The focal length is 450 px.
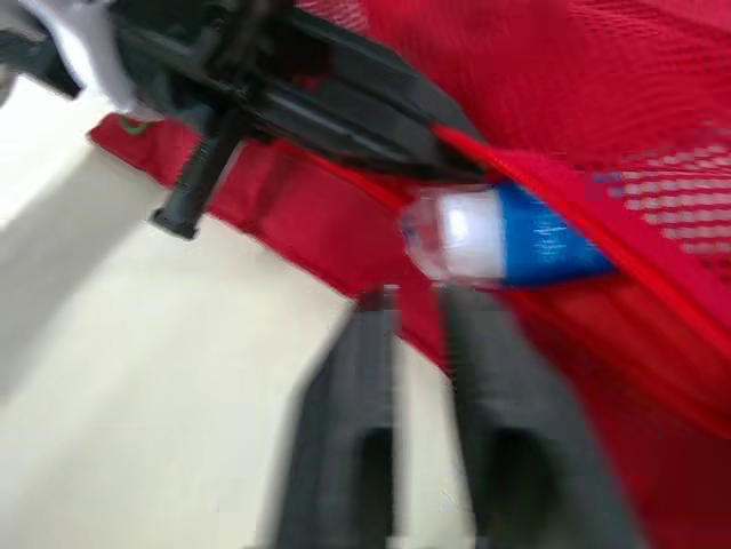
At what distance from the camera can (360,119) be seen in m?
0.123

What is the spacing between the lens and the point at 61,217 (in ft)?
0.702

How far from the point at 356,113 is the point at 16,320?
0.184 meters

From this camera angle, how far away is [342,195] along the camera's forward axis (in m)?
0.162

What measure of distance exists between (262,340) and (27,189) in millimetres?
168

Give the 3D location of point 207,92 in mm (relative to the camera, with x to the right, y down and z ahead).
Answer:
(-45, -51, 125)

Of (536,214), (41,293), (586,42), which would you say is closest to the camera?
(536,214)

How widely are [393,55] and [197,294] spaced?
0.370 ft

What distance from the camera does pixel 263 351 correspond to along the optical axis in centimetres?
15.8

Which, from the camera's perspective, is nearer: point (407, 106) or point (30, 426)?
point (407, 106)

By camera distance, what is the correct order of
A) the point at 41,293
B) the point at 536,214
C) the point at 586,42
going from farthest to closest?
the point at 41,293
the point at 586,42
the point at 536,214

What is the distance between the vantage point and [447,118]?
0.410 ft

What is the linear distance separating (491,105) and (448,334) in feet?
0.340

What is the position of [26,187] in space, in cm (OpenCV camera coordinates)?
(-17.7, -4.5, 22.9)

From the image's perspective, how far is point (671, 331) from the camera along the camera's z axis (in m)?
0.113

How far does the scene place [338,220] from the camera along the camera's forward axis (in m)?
0.160

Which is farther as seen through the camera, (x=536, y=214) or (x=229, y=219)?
(x=229, y=219)

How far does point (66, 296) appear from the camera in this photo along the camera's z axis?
195mm

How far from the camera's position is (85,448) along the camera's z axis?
0.166m

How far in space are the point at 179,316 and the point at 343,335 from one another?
120 millimetres

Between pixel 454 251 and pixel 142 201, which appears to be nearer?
pixel 454 251

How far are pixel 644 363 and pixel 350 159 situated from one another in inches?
3.83

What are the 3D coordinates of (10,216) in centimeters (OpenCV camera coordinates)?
(-18.2, -2.9, 22.5)
